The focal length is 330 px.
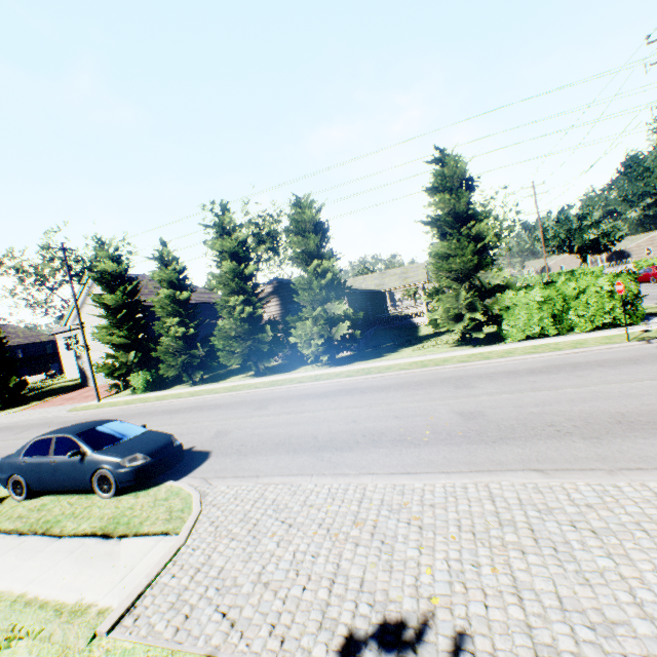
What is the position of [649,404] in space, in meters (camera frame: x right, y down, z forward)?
(7.12, 1.70, 7.29)

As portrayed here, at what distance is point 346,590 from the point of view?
4.02 metres

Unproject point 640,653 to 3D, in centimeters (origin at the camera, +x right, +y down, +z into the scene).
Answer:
(268, 280, 283)

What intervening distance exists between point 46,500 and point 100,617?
585 centimetres

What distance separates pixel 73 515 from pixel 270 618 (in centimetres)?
602

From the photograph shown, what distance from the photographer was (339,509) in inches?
223

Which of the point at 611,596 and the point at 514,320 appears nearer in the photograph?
the point at 611,596

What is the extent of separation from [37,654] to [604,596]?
6.53 metres

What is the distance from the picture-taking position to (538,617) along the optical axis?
328 cm

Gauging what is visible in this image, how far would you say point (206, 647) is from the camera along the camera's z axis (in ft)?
12.1

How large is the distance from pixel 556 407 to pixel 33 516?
1270 cm

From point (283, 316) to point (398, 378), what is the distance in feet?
44.5

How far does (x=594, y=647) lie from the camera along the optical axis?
2.94 metres

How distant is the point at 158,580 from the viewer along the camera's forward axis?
4.83 metres

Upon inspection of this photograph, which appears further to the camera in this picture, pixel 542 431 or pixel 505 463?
pixel 542 431

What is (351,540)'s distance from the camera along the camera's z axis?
482 cm

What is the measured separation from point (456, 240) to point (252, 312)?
1304 centimetres

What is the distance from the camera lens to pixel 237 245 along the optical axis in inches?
830

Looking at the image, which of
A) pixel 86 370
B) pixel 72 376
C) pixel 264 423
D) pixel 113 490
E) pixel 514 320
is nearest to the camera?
pixel 113 490

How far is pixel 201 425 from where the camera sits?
1288 cm

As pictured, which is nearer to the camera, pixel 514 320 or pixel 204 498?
pixel 204 498

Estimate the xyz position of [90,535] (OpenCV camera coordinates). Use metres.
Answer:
(-4.56, 3.97, 6.30)

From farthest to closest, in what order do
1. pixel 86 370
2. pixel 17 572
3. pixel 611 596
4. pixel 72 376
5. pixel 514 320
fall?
1. pixel 72 376
2. pixel 86 370
3. pixel 514 320
4. pixel 17 572
5. pixel 611 596
